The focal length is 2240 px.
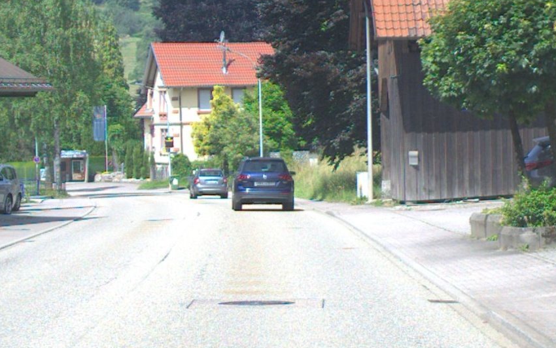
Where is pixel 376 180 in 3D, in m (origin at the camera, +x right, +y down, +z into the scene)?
(3.05, 0.19, 69.61)

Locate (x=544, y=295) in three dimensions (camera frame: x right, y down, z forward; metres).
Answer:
(2.82, 1.28, 23.79)

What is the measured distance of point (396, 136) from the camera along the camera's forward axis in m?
75.3

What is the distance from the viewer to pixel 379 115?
245 ft

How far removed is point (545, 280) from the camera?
25.9 m

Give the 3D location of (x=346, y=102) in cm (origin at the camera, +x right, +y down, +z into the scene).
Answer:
(232, -241, 7630)

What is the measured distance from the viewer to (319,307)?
22.9m

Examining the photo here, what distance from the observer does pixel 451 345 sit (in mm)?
18435

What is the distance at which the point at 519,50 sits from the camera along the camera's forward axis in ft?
104

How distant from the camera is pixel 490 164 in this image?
200 ft

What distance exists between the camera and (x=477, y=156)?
6093 cm

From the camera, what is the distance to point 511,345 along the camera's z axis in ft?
60.4
